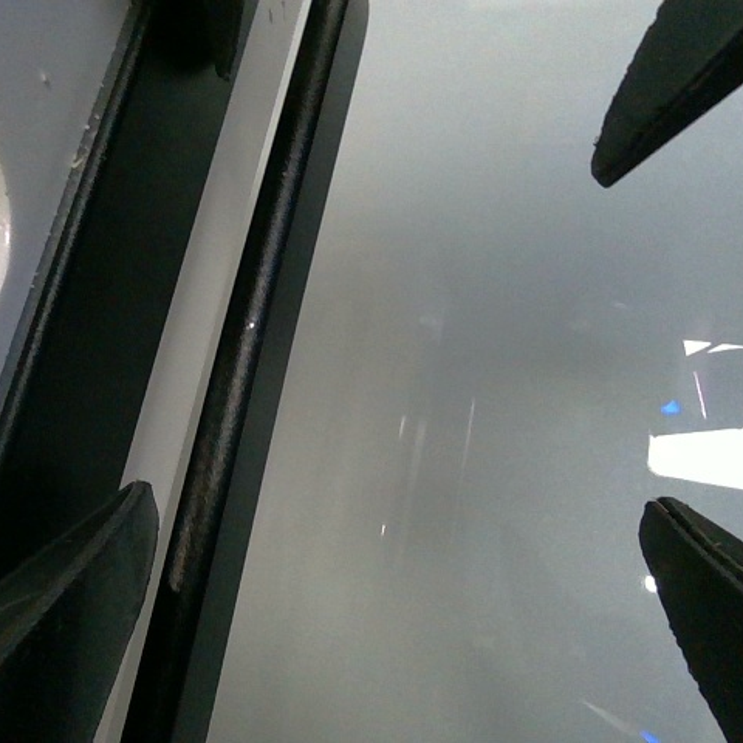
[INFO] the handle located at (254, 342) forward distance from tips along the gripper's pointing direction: 0.6 centimetres
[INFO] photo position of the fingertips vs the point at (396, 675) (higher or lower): Higher
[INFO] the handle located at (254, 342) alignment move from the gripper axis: Left by 2.1 centimetres, then up by 2.8 centimetres
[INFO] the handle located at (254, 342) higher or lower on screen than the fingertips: Higher
